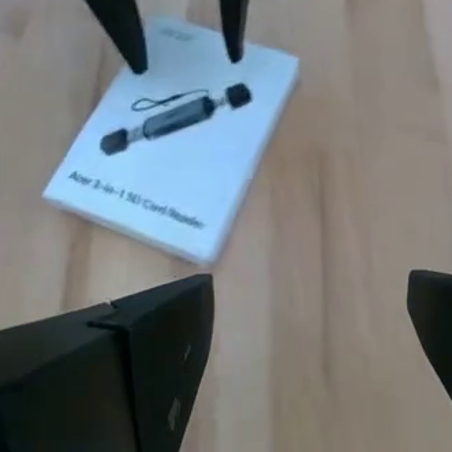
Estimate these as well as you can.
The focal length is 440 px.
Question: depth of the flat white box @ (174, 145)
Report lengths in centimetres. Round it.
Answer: It's about 21 centimetres away.

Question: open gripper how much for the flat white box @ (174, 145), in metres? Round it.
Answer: 0.08 metres

